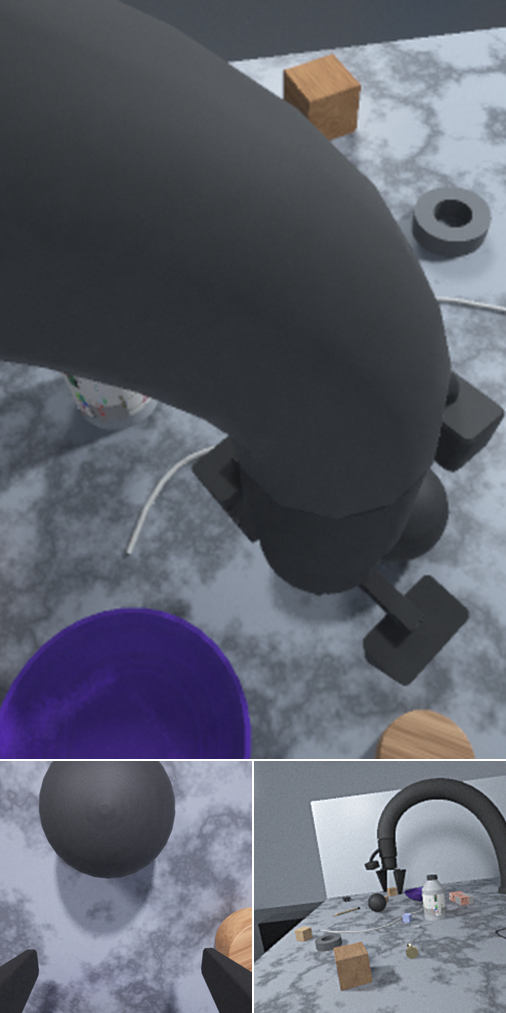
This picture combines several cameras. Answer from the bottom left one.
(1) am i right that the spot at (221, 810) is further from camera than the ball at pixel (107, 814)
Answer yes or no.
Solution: Yes.
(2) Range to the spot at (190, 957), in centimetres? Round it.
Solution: 18cm.
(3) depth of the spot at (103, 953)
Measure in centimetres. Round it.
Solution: 17cm.
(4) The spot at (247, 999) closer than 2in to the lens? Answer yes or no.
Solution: No.
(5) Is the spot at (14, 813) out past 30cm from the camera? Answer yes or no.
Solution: No.
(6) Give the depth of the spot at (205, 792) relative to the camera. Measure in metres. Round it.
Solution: 0.14m.
